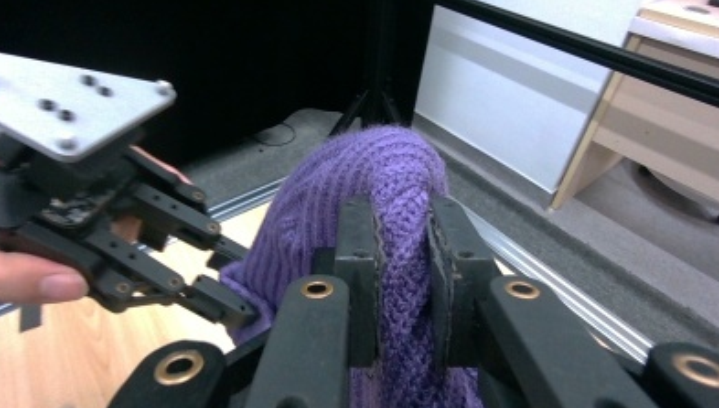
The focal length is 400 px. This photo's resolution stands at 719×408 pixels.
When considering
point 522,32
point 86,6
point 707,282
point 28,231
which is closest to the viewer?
point 28,231

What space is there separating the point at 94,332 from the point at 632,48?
1.377m

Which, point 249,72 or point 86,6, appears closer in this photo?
point 86,6

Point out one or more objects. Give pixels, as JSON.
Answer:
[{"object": "beanie", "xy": [377, 163]}]

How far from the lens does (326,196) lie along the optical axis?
0.142 meters

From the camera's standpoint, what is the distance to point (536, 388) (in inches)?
2.04

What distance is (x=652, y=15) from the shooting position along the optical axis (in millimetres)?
1038

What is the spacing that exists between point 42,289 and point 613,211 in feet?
5.802

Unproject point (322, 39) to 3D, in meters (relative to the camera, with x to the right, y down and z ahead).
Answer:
(-0.156, -0.706, 1.696)

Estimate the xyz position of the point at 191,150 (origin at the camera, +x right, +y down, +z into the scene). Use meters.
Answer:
(-0.688, -0.218, 1.629)

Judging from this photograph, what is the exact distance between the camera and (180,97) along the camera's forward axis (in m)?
1.455

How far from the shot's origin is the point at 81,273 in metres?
0.176

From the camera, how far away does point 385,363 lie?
0.088 m

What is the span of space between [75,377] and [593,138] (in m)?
1.456

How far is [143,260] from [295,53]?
1617 millimetres

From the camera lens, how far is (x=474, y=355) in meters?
0.079

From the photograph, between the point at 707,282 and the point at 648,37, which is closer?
the point at 648,37

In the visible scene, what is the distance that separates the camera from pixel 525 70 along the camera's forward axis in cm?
136.3
